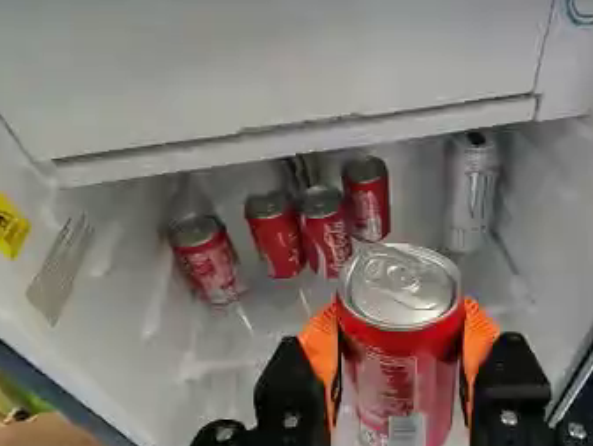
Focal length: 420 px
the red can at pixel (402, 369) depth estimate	0.165 metres.
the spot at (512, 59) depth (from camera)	0.260 metres.
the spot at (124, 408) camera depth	0.360 metres.
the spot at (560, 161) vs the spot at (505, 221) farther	The spot at (505, 221).
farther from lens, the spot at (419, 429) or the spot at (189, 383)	The spot at (189, 383).
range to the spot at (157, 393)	0.411 metres.
